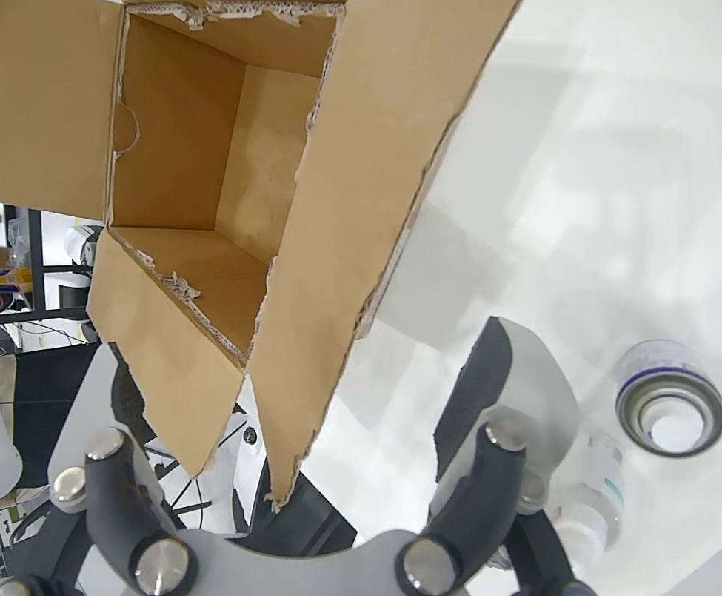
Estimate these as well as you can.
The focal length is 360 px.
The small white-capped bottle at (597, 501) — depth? Approximately 20.3 cm.
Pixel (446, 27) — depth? Approximately 11.5 cm.
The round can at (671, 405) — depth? Approximately 17.3 cm.
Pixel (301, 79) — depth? Approximately 39.0 cm.
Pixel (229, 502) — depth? Approximately 161.1 cm.
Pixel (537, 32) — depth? Approximately 27.0 cm.
